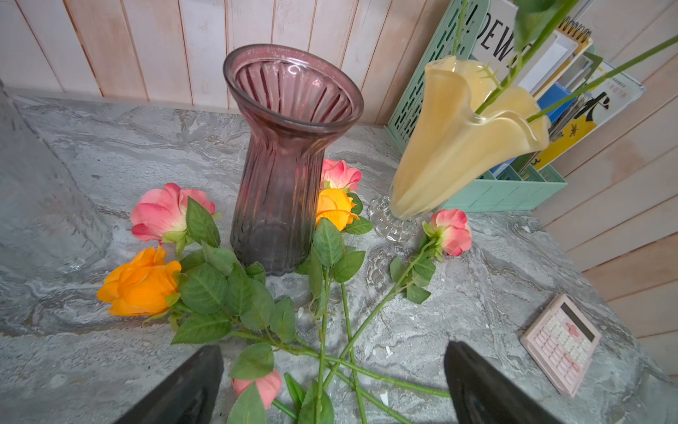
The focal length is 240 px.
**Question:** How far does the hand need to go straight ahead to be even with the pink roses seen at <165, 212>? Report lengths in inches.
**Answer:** 7 in

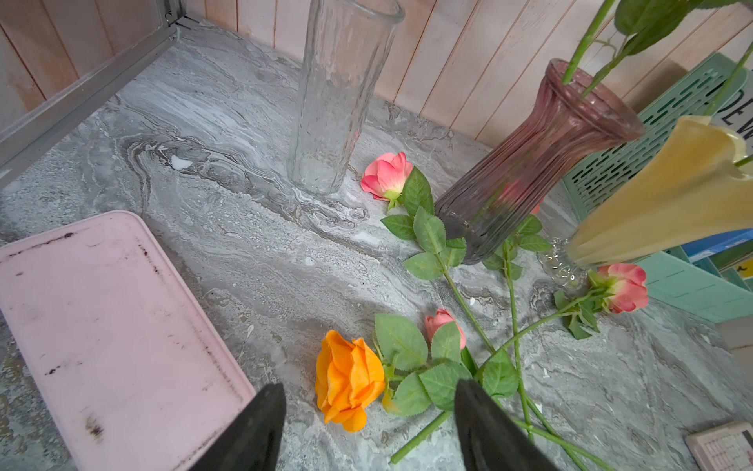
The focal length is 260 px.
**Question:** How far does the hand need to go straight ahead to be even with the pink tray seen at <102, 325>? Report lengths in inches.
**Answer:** 3 in

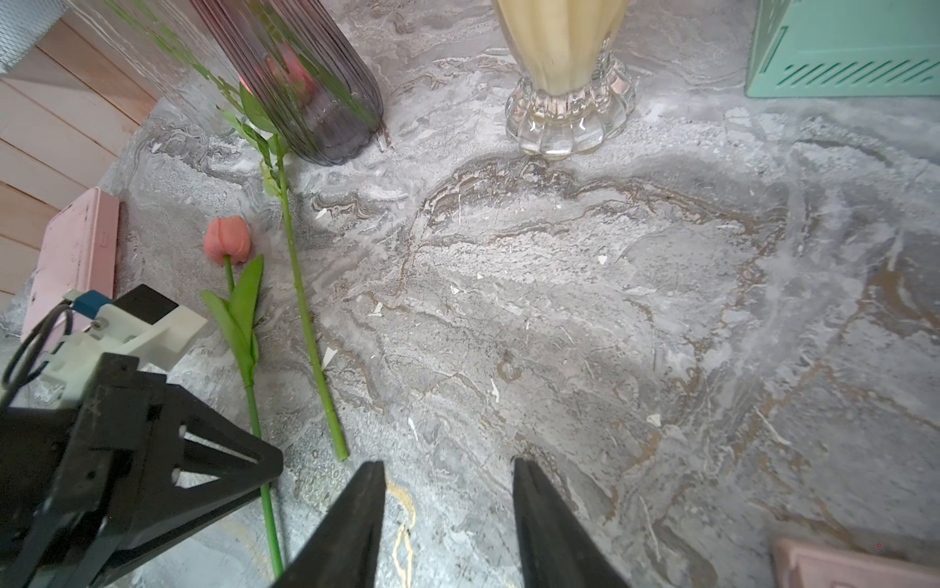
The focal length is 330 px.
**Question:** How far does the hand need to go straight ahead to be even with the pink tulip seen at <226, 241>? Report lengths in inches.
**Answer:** 9 in

